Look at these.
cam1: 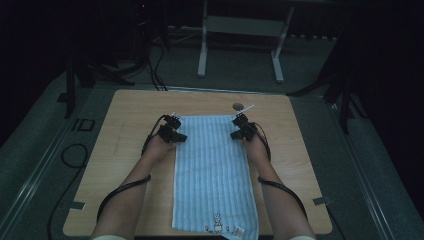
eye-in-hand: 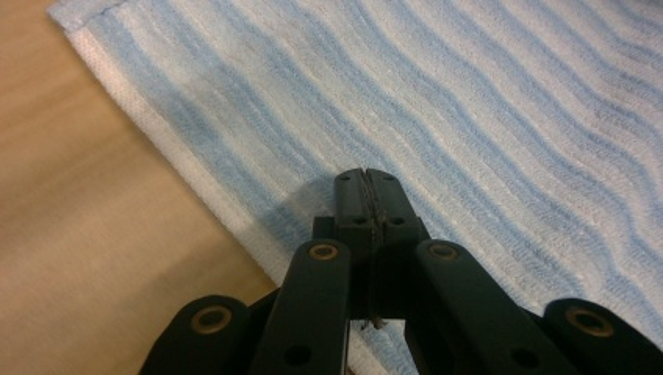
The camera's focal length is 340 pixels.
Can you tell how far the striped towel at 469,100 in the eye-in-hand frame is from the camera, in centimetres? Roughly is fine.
14 centimeters
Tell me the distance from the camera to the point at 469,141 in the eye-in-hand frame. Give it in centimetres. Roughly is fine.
13 centimeters
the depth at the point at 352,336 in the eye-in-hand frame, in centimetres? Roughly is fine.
9 centimeters
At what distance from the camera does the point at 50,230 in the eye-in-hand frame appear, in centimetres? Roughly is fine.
10 centimeters
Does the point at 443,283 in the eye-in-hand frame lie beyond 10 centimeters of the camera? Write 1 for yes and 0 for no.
0
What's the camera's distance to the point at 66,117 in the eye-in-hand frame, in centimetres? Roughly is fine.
11 centimeters
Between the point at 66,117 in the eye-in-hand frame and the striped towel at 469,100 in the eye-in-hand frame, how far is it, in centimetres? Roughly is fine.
14 centimeters
